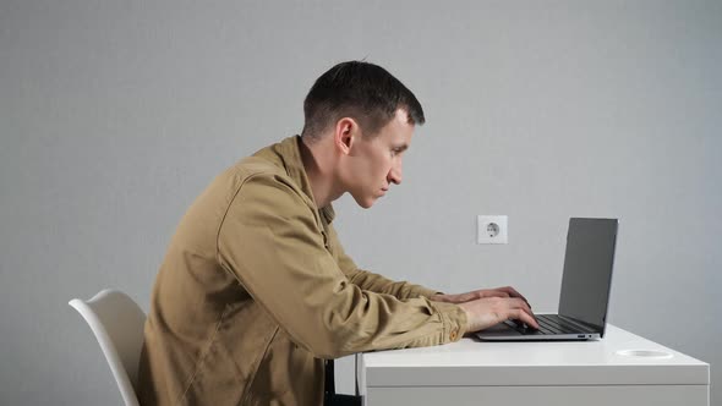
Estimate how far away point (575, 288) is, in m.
1.476
